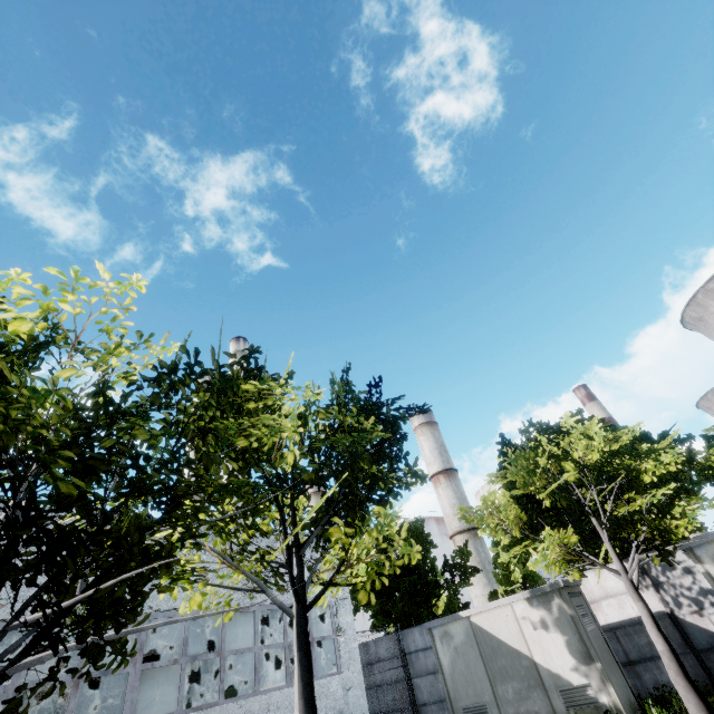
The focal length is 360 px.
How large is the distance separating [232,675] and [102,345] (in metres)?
23.4

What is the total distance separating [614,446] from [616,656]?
7227mm

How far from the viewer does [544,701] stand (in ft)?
35.3

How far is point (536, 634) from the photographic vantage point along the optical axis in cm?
1150

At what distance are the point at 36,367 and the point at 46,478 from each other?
1790 mm

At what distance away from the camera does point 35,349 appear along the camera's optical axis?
449 centimetres

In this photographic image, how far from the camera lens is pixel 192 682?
838 inches

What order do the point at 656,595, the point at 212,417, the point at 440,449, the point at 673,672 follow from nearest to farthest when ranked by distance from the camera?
the point at 212,417 < the point at 673,672 < the point at 656,595 < the point at 440,449

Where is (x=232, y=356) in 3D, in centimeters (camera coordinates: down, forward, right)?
(-1, 668, -233)

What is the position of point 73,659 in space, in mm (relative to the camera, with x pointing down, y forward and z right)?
(20005, 23578, -18752)

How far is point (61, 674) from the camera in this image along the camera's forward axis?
26344 mm

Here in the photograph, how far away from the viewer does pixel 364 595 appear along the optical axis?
8.96 metres

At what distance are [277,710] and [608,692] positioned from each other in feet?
33.3

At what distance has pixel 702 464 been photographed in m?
10.5

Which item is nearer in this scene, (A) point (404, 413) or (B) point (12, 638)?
(A) point (404, 413)

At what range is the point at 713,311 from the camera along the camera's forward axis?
68.2 meters

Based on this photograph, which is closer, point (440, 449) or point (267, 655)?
point (267, 655)

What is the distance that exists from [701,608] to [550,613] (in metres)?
5.25

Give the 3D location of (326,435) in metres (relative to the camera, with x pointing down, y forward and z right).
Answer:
(2.40, 10.90, -0.94)

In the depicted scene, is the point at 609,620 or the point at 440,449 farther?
the point at 440,449

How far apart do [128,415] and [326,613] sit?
53.5 ft

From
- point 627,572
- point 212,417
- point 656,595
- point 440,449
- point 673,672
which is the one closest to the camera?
point 212,417

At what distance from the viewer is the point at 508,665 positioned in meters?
11.7
